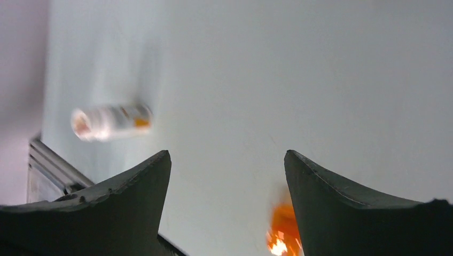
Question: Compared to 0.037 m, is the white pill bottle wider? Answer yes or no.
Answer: Yes.

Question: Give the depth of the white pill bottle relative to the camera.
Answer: 0.310 m.

